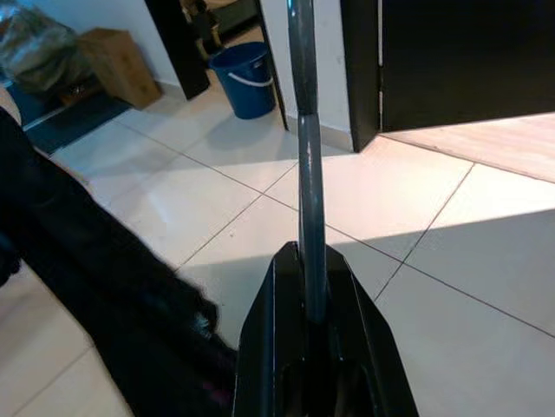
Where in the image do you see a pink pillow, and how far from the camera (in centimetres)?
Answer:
no pink pillow in view
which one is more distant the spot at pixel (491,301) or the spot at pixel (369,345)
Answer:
the spot at pixel (491,301)
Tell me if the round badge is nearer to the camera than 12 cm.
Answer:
no round badge in this image
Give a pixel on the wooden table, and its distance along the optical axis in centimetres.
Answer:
no wooden table in this image
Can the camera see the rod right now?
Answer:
yep
